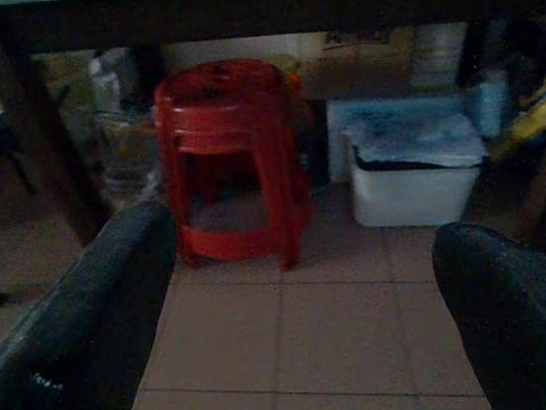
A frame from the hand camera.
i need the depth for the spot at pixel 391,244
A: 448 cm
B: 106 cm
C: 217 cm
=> B
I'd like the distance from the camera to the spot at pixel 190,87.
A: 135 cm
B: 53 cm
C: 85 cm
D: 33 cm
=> C
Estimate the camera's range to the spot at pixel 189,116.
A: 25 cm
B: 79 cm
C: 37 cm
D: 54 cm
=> B
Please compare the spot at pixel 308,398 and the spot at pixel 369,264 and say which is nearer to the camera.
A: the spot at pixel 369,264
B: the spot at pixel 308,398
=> B
